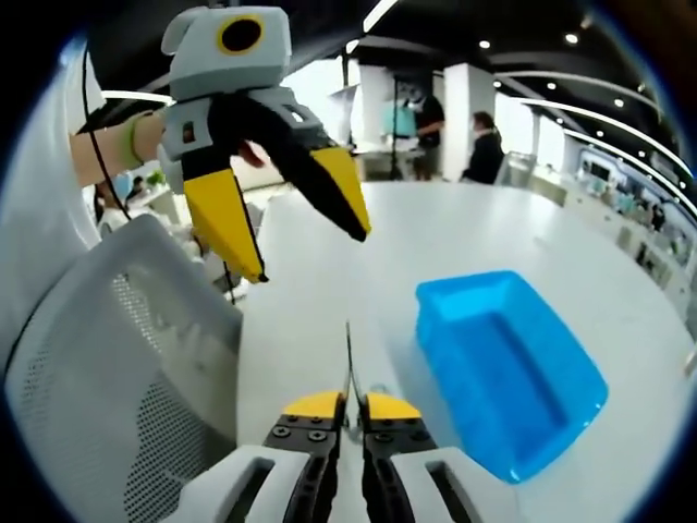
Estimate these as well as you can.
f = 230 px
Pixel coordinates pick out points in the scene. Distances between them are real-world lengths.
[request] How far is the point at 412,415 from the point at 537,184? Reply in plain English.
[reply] approx 11.0 feet
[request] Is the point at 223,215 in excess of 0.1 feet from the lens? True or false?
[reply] true
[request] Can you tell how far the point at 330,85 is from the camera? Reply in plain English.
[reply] Close to 9.2 feet.
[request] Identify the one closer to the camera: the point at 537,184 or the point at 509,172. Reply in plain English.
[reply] The point at 509,172 is in front.
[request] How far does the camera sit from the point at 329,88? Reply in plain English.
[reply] The point at 329,88 sits about 9.4 feet away.
